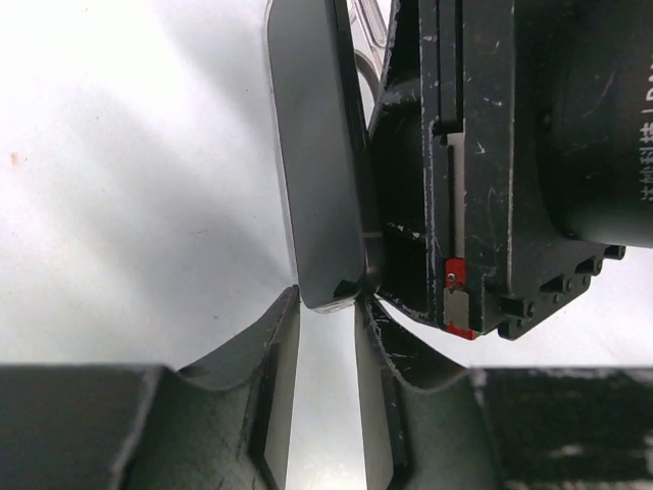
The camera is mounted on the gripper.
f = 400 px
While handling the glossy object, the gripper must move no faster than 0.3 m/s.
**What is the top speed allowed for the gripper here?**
0.3 m/s

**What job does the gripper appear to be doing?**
Grasping or handling a phone-like object

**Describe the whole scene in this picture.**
Two dark gripper fingers reach in from the bottom edge towards the lower end of a glossy black, flat object with rounded corners that looks like a phone. Beside it on the right is a bulky black mechanical device with a red part and some white lettering. The background is a pale, slightly marked surface.

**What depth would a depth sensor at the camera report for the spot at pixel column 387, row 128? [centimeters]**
Depth: 12.0 centimetres.

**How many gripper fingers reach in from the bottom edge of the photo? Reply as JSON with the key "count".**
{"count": 2}

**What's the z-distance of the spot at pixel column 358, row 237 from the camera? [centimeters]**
That's 12.1 centimetres.

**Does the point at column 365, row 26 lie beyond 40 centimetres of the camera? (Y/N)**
N

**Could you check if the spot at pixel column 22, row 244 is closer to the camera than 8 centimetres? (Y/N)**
N

